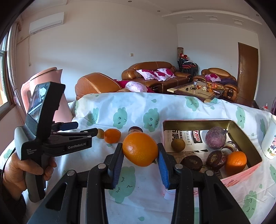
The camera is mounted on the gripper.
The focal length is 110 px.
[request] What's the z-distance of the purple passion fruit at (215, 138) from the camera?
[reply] In camera coordinates, the purple passion fruit at (215, 138) has a depth of 0.168 m.
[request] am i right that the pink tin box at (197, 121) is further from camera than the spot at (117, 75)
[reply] Nope
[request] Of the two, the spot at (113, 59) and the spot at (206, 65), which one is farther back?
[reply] Of the spot at (113, 59) and the spot at (206, 65), the more remote from the camera is the spot at (206, 65).
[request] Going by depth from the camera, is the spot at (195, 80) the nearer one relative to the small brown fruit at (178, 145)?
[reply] Nope
